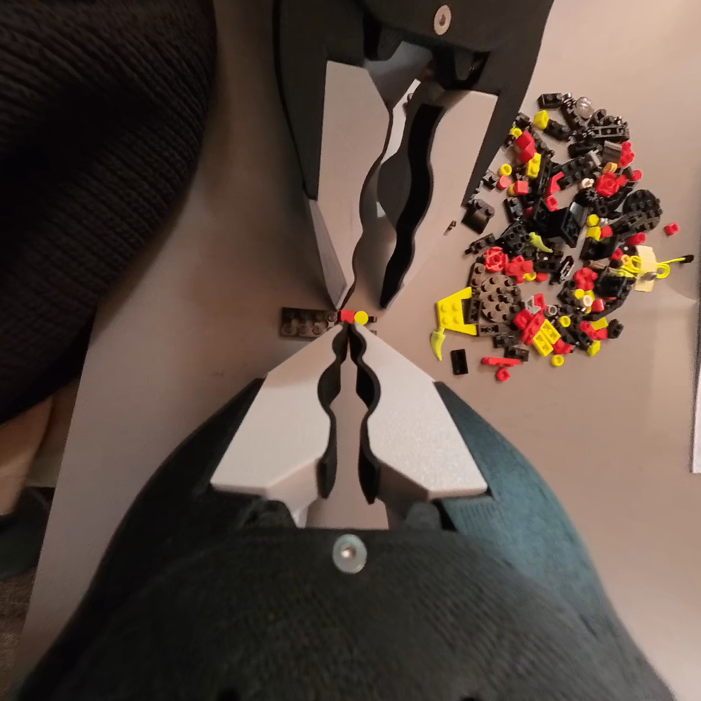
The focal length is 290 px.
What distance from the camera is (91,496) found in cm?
14.6

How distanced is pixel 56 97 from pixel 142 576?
5.70 inches

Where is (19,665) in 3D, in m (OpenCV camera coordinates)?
(-0.155, 0.148, 0.138)

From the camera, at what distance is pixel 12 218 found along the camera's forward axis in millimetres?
107

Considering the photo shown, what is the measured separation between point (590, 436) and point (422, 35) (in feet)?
0.813

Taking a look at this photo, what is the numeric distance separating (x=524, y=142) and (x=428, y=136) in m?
0.128

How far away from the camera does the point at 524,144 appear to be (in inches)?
7.66

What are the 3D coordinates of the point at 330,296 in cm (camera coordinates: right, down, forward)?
(-1.1, -3.0, 16.0)

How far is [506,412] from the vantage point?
0.644 feet

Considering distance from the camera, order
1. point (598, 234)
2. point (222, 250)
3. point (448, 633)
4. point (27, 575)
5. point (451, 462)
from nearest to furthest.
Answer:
point (448, 633)
point (451, 462)
point (222, 250)
point (598, 234)
point (27, 575)

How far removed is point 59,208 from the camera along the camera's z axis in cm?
11.5

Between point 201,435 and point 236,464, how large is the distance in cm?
1.4

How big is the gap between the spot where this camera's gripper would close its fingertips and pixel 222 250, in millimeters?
82

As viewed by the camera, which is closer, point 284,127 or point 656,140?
point 284,127

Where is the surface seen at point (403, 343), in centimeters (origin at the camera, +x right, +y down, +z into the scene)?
(3.3, -0.4, 18.3)

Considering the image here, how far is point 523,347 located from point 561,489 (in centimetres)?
10.2

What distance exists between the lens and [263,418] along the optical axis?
81 mm

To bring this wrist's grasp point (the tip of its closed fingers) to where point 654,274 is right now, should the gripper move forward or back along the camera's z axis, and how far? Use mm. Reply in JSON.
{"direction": "forward", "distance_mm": 60}

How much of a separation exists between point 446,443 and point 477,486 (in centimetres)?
1.2

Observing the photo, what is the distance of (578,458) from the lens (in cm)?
20.7

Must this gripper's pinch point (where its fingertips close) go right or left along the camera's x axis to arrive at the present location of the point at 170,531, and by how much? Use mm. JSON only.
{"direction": "left", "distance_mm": 35}

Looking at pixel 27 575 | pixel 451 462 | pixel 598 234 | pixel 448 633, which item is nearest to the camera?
pixel 448 633

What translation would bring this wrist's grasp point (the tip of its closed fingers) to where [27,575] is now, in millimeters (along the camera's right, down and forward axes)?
(-785, 562, 563)

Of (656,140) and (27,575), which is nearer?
(656,140)

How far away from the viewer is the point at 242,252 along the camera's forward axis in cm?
16.4

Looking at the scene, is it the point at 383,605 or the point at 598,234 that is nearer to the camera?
the point at 383,605

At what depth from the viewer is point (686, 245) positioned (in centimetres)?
23.2
